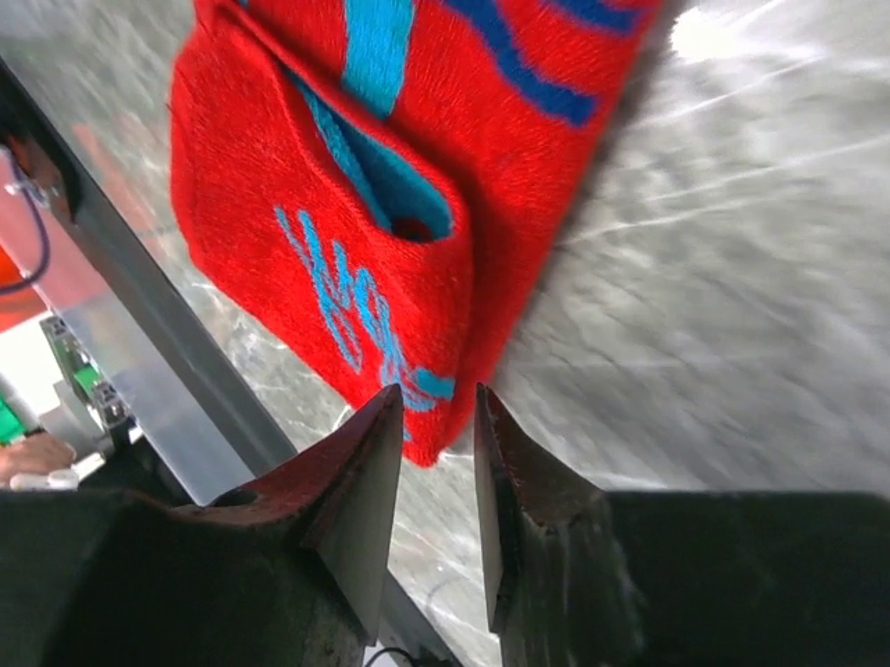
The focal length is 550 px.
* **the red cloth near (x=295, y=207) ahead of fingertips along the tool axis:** 2.3 in.
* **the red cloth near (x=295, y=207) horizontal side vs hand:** Left.
